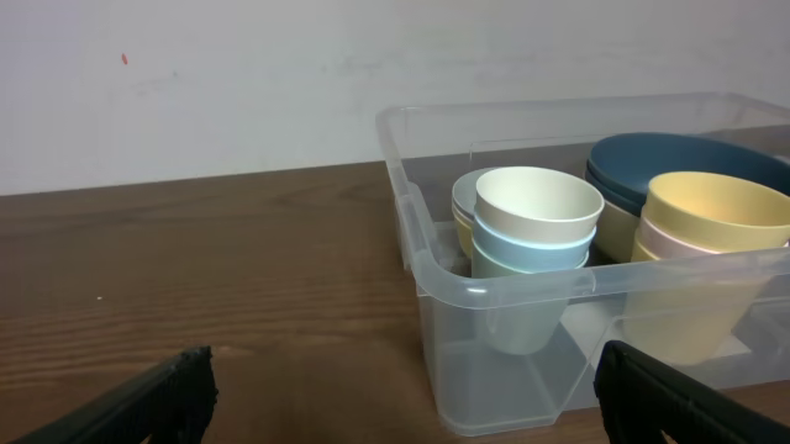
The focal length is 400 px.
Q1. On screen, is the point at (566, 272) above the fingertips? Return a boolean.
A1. true

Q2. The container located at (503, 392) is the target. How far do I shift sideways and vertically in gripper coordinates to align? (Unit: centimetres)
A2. right: 6.2 cm / down: 11.8 cm

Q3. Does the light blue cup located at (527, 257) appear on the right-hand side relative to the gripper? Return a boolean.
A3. true

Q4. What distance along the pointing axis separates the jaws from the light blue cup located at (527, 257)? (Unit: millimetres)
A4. ~130 mm

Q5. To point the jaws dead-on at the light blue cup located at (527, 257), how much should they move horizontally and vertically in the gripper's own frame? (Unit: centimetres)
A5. right: 7.6 cm / down: 4.8 cm

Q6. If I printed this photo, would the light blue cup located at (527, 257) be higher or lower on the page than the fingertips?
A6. higher

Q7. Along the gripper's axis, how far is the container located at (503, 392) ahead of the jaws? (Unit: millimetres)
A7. ~94 mm

